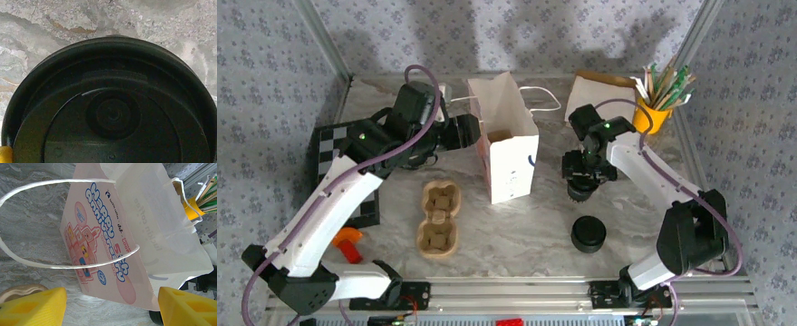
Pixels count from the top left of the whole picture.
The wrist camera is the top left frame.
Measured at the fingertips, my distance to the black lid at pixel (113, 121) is 2 cm.
